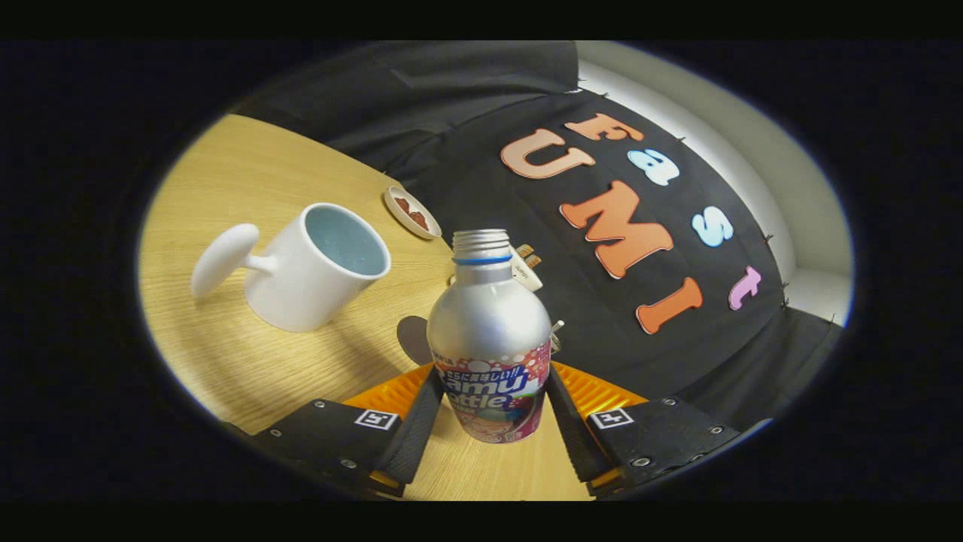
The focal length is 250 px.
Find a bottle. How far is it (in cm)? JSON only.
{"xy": [490, 328], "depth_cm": 10.4}
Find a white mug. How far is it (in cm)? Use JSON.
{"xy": [335, 249], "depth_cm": 18.5}
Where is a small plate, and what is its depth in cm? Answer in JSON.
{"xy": [393, 193], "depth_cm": 52.0}
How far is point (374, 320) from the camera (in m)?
0.269
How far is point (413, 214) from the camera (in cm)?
56.9
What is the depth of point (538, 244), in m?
0.787
